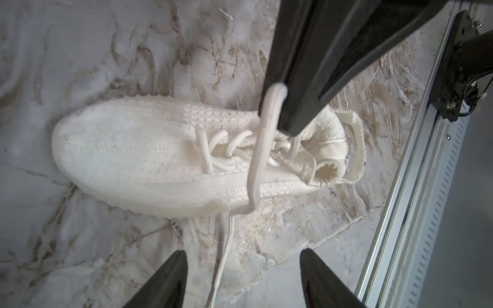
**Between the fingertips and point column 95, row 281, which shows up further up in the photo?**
the fingertips

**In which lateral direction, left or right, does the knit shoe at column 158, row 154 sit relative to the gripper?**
left

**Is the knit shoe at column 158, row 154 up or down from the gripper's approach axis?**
up

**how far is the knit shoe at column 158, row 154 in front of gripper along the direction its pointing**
4.4 centimetres

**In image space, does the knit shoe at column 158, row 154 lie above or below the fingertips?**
above

